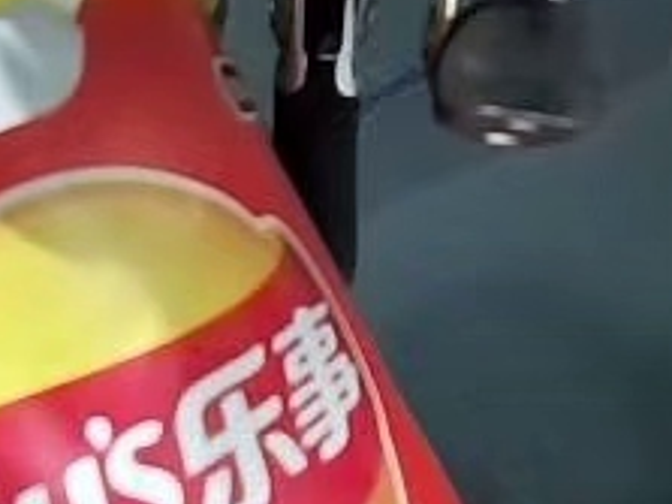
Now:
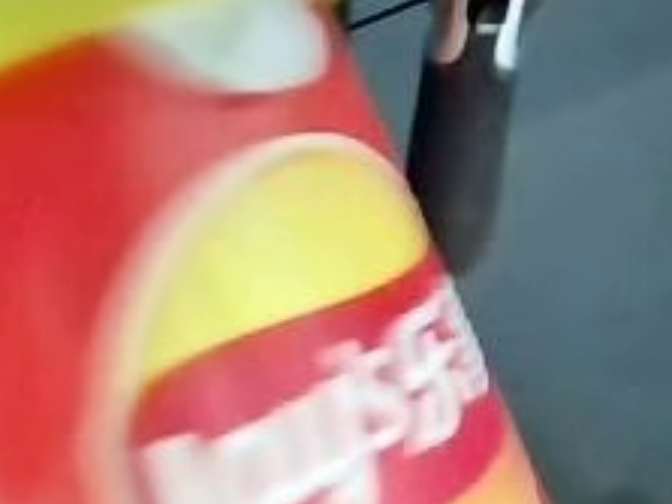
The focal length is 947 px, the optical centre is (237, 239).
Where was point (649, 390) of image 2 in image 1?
[650, 305]
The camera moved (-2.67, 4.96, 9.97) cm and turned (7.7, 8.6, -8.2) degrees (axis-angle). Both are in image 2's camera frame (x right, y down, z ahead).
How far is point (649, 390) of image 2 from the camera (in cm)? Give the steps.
In image 1: (650, 305)
Lens distortion: small
Without the rotation = (650, 305) rotated by (-7.7, -8.6, 8.2) degrees = (475, 475)
Shift in x = 475 - 649 = -174 px
Pixels from centre = 475 - 237 = 238 px
Depth = (focal length · move right - pixels from centre · move ahead) / shift = (947 · (-2.67) - 238 · 9.97) / (-174) = (-2528.49 - 2372.86) / (-174) = -4901.35 / (-174) = 28.2 cm
